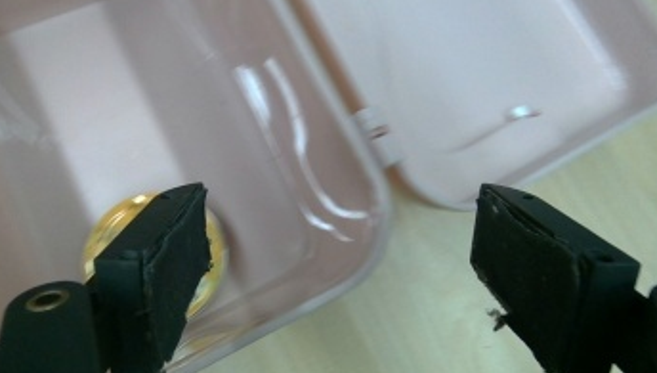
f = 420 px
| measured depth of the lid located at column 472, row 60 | 187 mm |
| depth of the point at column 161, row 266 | 69 mm |
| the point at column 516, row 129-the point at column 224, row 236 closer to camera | the point at column 516, row 129 |
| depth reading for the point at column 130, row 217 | 208 mm |
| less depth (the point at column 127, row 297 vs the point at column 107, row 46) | the point at column 127, row 297 |
